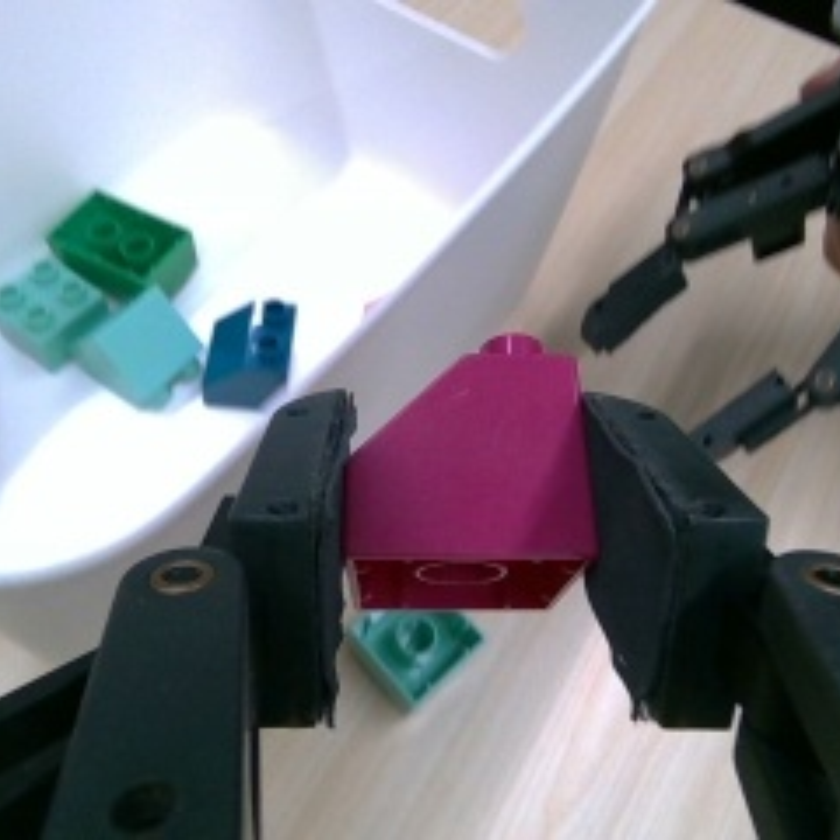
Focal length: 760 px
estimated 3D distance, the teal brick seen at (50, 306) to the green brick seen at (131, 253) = 3.6 cm
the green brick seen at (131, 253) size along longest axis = 5.3 cm
